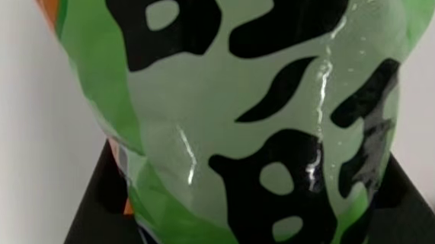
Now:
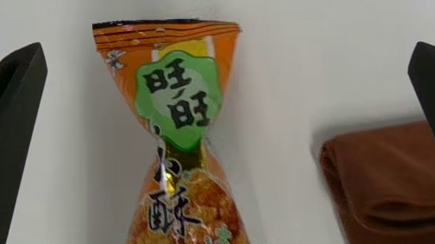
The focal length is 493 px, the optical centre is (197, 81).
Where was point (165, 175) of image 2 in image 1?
out of view
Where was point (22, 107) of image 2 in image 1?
on the gripper
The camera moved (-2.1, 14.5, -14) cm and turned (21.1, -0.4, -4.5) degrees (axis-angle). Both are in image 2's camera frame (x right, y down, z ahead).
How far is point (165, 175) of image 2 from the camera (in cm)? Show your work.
In image 1: out of view, so can't triangulate
Estimated depth ≈ 30.1 cm
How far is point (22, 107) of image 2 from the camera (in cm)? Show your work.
In image 1: it moves with the camera, so can't triangulate
Estimated depth ≈ 10.3 cm
